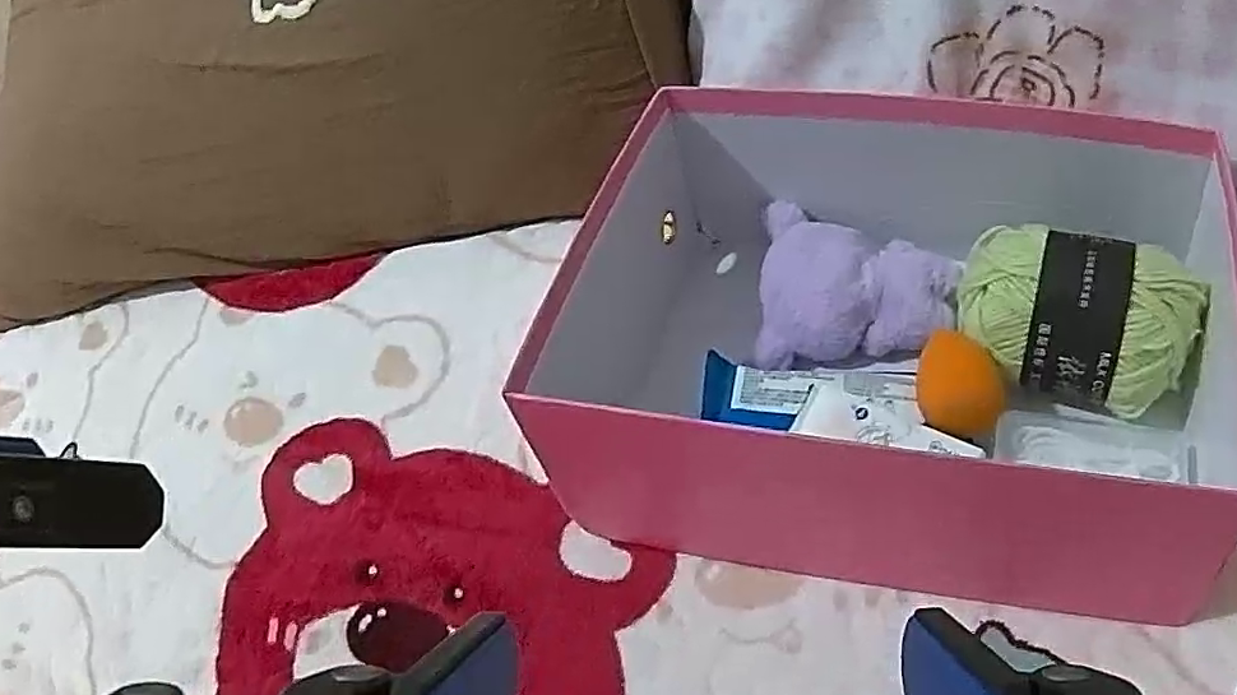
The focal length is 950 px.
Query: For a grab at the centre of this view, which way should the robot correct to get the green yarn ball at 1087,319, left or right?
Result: Right.
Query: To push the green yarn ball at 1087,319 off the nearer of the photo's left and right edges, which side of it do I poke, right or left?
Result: Left.
